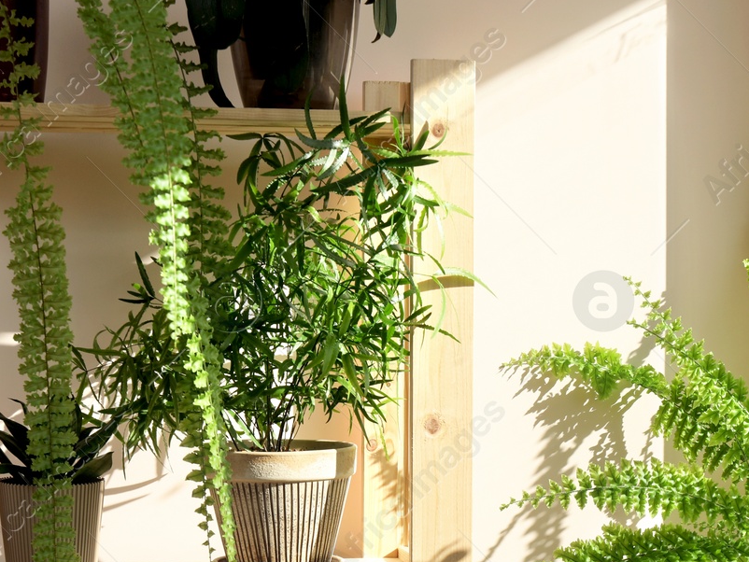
In the real world, the longest dimension of the potted plant at <285, 333> is about 0.47 m.
